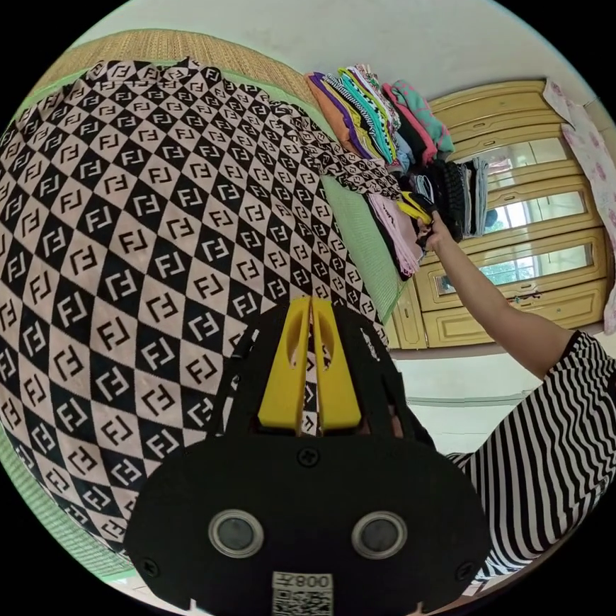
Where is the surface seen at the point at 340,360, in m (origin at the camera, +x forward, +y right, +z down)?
(0.083, 0.014, 0.023)

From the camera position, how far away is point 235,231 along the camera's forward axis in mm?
215

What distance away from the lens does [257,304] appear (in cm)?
22.3

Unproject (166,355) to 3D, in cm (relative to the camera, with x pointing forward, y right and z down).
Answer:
(15.1, -12.8, 4.3)

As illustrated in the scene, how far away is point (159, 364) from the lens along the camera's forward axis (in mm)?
145

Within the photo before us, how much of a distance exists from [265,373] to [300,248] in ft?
0.759

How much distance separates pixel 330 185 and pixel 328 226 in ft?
0.511

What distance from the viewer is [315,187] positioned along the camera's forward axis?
32.4cm

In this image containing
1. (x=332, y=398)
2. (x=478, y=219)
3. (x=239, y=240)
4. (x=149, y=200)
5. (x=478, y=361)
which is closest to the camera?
(x=332, y=398)

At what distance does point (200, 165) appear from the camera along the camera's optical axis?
18.3 cm

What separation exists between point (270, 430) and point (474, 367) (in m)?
1.879

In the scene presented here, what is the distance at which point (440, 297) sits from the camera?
131.8 cm

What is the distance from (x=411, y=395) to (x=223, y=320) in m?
2.130

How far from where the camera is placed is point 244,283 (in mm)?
214

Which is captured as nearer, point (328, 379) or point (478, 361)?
point (328, 379)

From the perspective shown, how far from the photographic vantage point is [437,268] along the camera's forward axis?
124.9 cm

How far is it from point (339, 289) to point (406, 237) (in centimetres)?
48.8

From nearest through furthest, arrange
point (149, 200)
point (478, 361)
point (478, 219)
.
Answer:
point (149, 200) → point (478, 219) → point (478, 361)

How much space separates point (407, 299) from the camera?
150.0cm

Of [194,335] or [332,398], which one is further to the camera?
[194,335]

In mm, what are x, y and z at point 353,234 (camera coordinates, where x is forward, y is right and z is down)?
(433, 105, -169)

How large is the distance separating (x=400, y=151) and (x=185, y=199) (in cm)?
98.0
